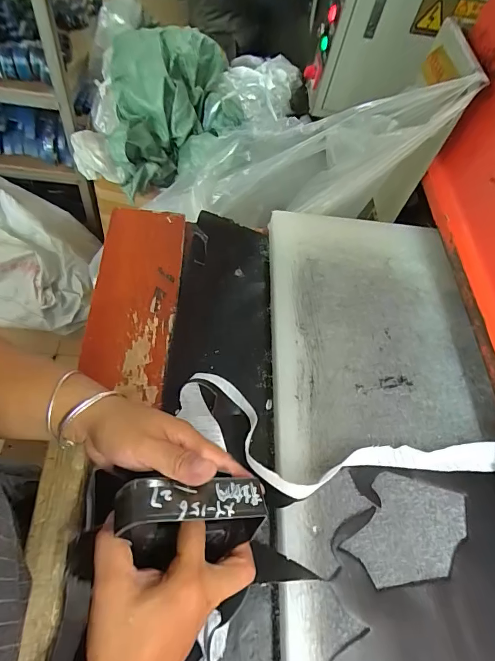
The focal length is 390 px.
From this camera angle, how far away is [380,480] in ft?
1.423

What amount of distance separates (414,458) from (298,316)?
0.722 feet

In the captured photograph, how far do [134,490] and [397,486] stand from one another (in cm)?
29.9

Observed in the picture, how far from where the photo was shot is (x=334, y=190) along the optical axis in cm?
62.0

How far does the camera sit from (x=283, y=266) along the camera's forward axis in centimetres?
56.3

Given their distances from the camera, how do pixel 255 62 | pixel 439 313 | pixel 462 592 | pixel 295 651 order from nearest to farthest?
pixel 295 651 → pixel 462 592 → pixel 439 313 → pixel 255 62

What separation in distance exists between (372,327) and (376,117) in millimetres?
309

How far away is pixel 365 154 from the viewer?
0.584 m

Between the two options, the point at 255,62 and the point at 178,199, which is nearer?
the point at 178,199

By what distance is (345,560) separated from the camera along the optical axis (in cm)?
39.2

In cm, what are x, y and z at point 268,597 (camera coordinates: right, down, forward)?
(2.1, 26.8, 39.3)

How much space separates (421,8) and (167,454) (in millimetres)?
1015

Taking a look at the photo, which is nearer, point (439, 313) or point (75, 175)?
point (439, 313)

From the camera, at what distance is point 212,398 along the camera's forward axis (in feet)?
1.550

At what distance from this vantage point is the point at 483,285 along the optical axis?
1.635ft

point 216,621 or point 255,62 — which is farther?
point 255,62

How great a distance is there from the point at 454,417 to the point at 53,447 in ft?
1.496

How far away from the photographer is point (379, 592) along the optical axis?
1.253 ft

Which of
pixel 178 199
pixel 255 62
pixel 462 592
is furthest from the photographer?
pixel 255 62

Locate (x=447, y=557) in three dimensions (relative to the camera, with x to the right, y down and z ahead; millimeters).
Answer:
(208, 235, 406)

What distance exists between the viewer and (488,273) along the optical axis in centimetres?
49.6

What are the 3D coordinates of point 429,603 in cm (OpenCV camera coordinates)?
(17.8, 26.5, 38.1)

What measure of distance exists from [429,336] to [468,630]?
328 mm
